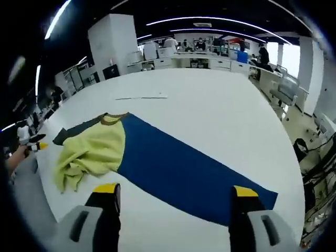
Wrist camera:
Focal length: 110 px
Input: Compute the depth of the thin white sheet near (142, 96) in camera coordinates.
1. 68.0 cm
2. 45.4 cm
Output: 2.
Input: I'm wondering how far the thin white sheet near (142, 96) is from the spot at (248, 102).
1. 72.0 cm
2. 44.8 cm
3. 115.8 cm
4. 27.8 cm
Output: 2.
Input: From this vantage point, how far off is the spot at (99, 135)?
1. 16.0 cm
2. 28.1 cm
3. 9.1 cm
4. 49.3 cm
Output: 2.
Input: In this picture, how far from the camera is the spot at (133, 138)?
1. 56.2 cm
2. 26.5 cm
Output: 2.
